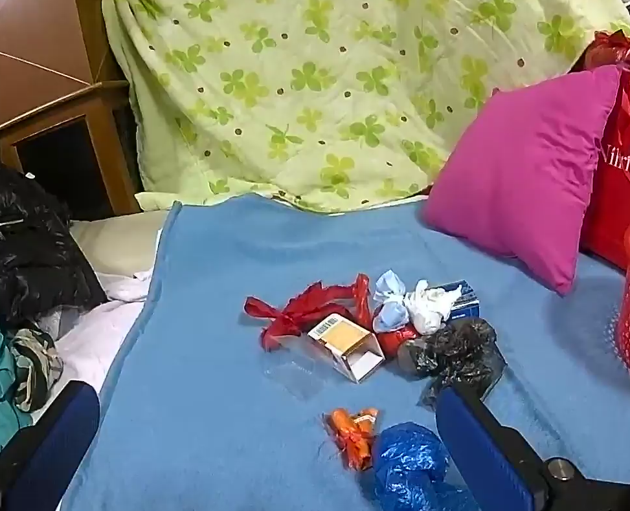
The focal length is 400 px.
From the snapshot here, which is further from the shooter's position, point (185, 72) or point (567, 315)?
point (185, 72)

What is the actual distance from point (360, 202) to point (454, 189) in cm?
34.2

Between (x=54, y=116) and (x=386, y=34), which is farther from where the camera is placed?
(x=386, y=34)

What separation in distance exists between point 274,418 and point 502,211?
1.536 feet

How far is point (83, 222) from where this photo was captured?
95.8 centimetres

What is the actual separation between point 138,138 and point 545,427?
4.037 feet

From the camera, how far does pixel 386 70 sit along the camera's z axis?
1090 mm

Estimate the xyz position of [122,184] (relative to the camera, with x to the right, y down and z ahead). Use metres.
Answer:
(-0.536, -0.208, 1.018)

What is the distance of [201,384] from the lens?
0.48 metres

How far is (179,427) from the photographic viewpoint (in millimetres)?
414

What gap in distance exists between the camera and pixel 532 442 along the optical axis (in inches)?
12.69

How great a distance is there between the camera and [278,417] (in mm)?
417

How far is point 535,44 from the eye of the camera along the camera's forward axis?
715 mm

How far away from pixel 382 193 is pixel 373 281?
465mm

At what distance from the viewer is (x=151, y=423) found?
42.3 centimetres

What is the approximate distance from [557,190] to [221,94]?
0.90 meters

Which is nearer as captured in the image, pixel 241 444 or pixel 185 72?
pixel 241 444

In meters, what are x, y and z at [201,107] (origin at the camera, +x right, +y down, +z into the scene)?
(-0.301, -0.411, 1.007)

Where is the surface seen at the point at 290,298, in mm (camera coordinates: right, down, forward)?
(-36, 63, 585)

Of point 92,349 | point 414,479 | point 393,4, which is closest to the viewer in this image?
point 414,479

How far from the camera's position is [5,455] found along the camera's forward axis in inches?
2.30

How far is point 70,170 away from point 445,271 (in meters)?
1.01

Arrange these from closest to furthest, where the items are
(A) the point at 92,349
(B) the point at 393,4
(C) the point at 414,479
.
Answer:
(C) the point at 414,479
(A) the point at 92,349
(B) the point at 393,4
